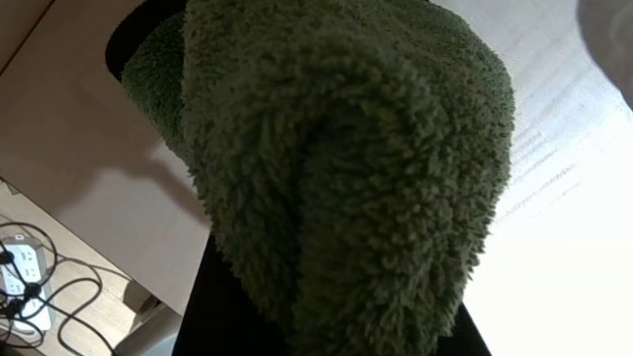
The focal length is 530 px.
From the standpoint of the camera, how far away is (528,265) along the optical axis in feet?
0.99

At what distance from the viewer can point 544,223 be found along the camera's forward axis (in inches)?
11.47

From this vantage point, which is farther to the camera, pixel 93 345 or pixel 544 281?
pixel 93 345

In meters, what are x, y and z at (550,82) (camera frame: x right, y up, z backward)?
(0.110, 0.046, -0.261)

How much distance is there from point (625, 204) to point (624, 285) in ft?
0.16

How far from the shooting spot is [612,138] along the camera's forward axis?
0.27 metres

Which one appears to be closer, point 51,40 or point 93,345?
point 51,40

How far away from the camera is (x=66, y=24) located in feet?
0.77

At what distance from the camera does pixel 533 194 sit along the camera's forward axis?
0.933ft

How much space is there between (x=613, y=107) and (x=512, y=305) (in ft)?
0.39

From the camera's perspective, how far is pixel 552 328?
31.8cm

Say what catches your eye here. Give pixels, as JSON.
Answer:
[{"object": "cloth", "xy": [336, 150]}]

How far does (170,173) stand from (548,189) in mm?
193

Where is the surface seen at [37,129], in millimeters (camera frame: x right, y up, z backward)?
(-141, 24, -251)

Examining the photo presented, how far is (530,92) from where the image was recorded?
0.863 feet

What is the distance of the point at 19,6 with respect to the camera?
0.653ft

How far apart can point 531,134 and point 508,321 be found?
11.0 centimetres

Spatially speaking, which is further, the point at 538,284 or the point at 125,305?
the point at 125,305
